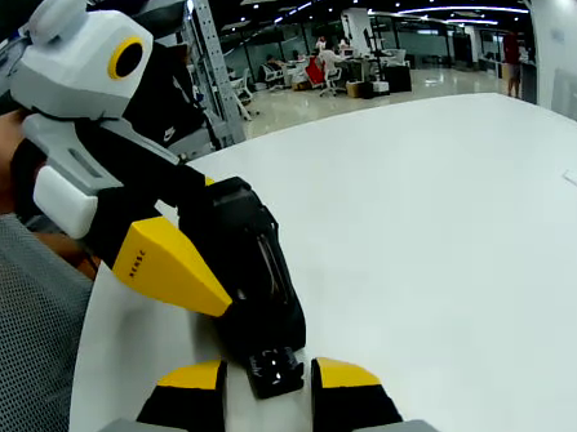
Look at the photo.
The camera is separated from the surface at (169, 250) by 96 millimeters.
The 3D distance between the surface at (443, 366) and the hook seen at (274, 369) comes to 91 millimeters.
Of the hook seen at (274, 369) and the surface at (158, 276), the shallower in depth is the surface at (158, 276).
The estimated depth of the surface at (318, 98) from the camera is 4405 millimeters.
